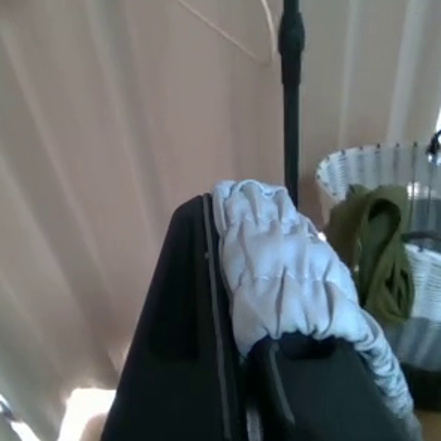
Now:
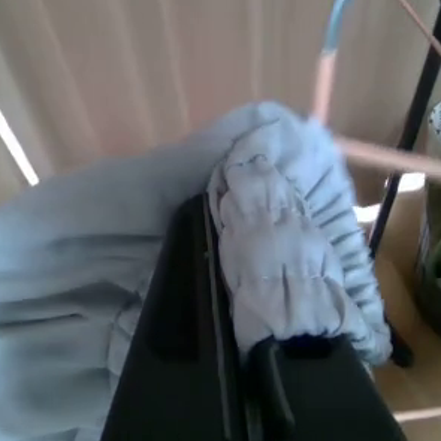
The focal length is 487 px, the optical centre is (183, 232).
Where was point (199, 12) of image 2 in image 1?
[61, 94]
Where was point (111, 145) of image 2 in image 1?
out of view
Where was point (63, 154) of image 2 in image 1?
out of view
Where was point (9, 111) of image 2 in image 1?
out of view
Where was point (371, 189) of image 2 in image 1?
hidden
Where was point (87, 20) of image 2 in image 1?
out of view
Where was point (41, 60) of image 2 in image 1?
out of view
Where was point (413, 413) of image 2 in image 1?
out of view
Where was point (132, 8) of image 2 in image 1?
out of view
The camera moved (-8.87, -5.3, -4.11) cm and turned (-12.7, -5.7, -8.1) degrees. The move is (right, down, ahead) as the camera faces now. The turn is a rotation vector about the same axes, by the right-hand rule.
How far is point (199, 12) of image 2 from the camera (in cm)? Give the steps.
Match in image 1: (61, 94)
Lens distortion: small
Without the rotation = (61, 94) rotated by (12.7, 5.7, 8.1) degrees = (132, -43)
Shift in x = 132 - 199 = -67 px
Pixels from centre = 132 - 183 = -51 px
Depth = (focal length * move right - pixels from centre * move ahead) / shift = (487 * (-8.87) - (-51) * (-4.11)) / (-67) = (-4319.69 - 209.61) / (-67) = -4529.3 / (-67) = 67.6 cm
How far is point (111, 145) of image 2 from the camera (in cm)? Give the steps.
Match in image 1: out of view, so can't triangulate
Depth by eye ≈ 79.5 cm
